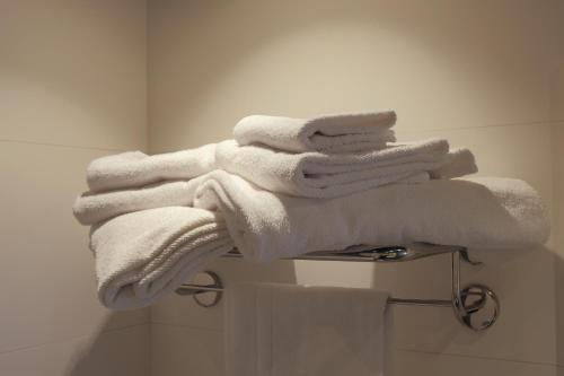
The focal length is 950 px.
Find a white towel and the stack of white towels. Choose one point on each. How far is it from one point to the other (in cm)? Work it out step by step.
White towel: at (377, 215), depth ~ 154.5 cm
Stack of white towels: at (290, 200), depth ~ 148.2 cm
Gap in the image plane ~ 14.5 cm
Depth gap = 154.5 - 148.2 = 6.3 cm
Total distance = sqrt(gap in the image plane**2 + depth gap**2) = sqrt(14.5**2 + 6.3**2) = 15.8 cm
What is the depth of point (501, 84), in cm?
182.5
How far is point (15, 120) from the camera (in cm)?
196.4
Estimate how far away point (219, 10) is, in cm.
220.8
